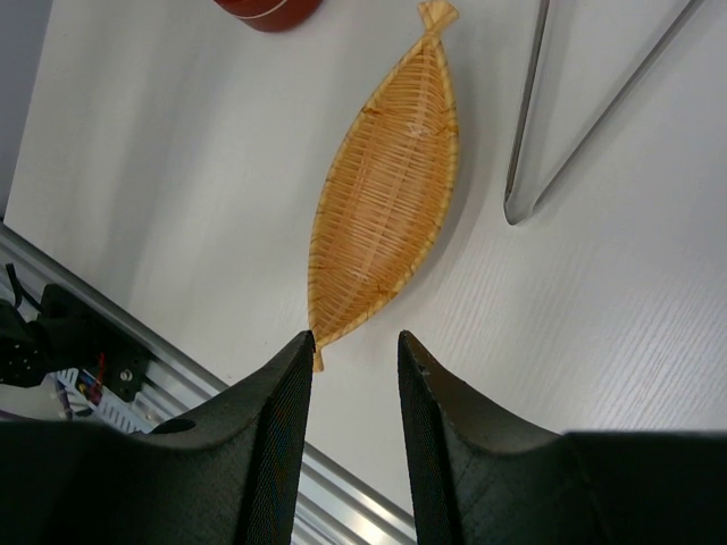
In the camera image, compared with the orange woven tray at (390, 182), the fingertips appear lower.
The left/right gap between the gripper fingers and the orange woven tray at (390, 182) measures 3 centimeters to the right.
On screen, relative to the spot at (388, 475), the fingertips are higher.
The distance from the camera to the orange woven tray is 37 centimeters.
